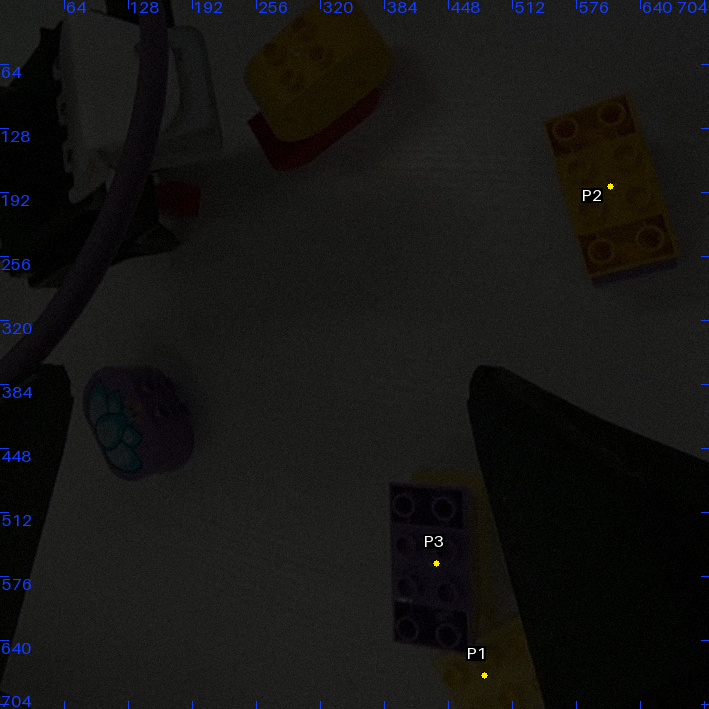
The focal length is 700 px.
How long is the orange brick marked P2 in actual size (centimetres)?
6.4
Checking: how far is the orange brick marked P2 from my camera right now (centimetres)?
24.9
